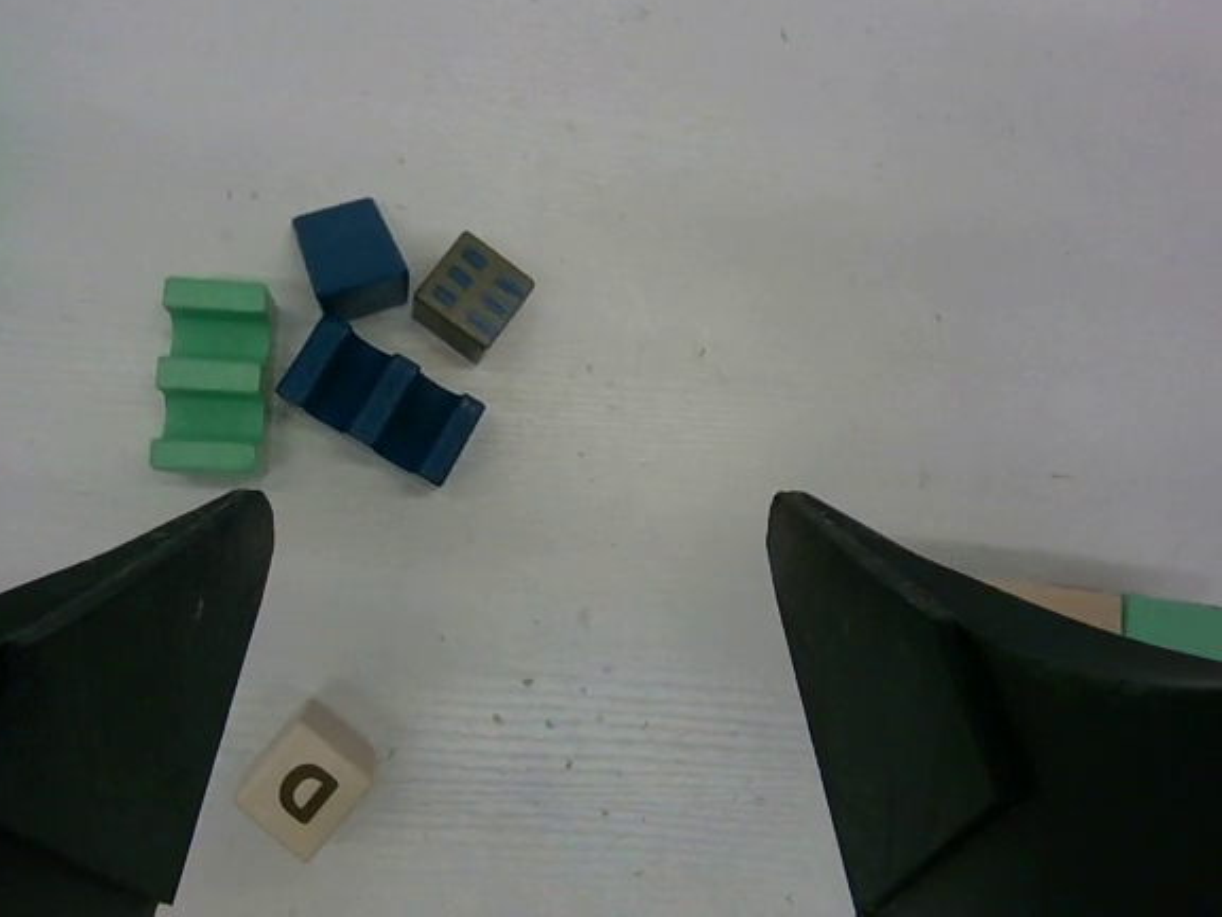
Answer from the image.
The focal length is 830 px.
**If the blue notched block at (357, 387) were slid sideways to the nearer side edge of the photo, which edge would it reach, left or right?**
left

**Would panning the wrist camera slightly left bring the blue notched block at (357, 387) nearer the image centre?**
yes

